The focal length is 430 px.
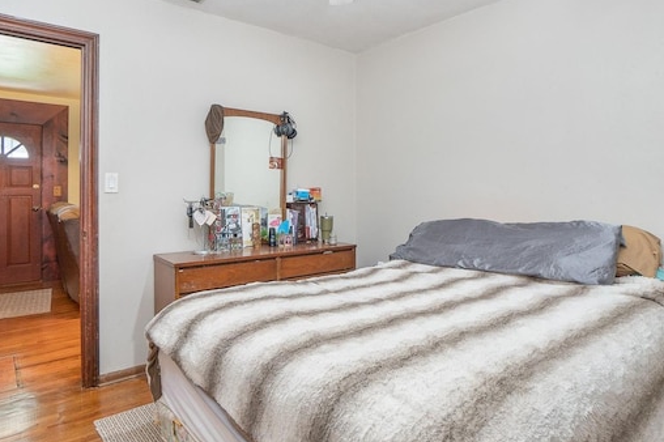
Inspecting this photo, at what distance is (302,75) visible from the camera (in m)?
3.56

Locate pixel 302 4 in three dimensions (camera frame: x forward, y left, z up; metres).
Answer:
(2.86, 0.20, 1.47)

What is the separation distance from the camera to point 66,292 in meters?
4.84

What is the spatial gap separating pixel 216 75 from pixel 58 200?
3.53 metres

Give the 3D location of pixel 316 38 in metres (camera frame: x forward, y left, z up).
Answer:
(3.50, 0.12, 1.52)

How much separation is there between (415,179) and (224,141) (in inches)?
58.7

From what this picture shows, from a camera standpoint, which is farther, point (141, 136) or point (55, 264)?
point (55, 264)

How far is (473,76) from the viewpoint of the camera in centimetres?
291

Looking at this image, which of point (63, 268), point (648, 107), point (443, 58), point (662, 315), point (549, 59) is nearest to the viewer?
point (662, 315)

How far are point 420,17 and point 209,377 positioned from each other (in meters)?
2.78

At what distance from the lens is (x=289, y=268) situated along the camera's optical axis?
9.88 ft

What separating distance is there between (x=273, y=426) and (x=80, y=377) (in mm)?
2246

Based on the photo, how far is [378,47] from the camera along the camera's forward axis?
3.63 metres

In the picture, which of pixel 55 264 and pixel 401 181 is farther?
pixel 55 264

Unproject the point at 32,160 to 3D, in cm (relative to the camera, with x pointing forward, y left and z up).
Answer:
(530, 360, 74)

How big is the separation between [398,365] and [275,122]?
8.74 feet

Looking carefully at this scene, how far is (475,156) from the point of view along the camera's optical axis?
2938 millimetres

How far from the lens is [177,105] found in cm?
295

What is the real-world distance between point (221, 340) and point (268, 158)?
2.21 metres

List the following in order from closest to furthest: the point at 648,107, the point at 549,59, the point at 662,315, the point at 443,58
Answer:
the point at 662,315 → the point at 648,107 → the point at 549,59 → the point at 443,58

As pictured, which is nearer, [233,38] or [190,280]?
[190,280]

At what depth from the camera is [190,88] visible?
3.00m

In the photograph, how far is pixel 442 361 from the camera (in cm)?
109
